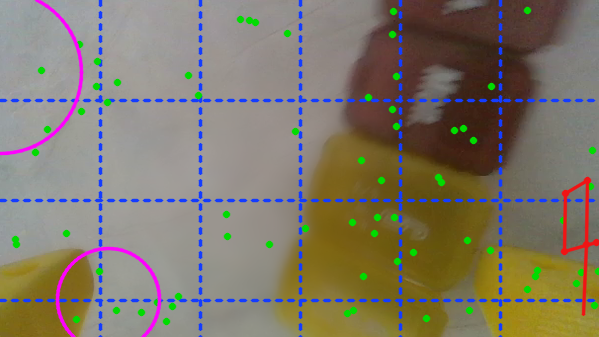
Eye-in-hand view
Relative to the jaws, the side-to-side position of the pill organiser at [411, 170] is 0.030 metres right.
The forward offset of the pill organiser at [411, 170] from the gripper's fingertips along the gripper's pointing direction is 0.010 metres.
